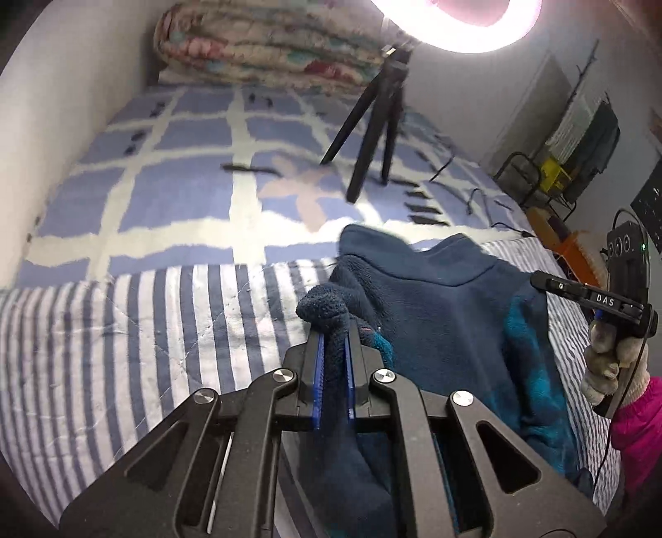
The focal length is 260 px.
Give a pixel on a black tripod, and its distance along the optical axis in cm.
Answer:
[372,137], 27.6 cm

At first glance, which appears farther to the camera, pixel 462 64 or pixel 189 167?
pixel 462 64

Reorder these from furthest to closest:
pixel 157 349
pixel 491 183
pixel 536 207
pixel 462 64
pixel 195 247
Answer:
pixel 536 207 > pixel 462 64 > pixel 491 183 > pixel 195 247 > pixel 157 349

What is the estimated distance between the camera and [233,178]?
0.271 m

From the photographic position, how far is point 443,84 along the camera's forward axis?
129.1cm

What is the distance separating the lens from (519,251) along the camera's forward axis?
1.279 feet

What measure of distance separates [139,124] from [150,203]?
0.262 m

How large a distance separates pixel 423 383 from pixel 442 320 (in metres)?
0.058

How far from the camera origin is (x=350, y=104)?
0.649 meters

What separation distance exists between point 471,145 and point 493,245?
2000 millimetres

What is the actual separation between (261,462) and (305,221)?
23.7 cm

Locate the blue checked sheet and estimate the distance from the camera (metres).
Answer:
(178, 182), 0.241 metres

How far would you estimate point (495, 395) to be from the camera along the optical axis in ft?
0.561

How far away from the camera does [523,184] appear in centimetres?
177.1

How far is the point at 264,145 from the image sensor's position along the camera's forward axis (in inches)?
13.34

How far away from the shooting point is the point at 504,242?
1.260 ft

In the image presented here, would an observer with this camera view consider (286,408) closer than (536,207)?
Yes

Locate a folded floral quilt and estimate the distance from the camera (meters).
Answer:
(269, 50), 0.511 meters

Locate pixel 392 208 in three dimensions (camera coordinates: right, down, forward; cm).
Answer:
(8.7, -7.9, 34.4)

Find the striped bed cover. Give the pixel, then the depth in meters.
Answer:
(124, 339), 0.122 meters

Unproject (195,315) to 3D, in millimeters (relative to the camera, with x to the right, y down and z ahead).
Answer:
(-93, 35, 155)
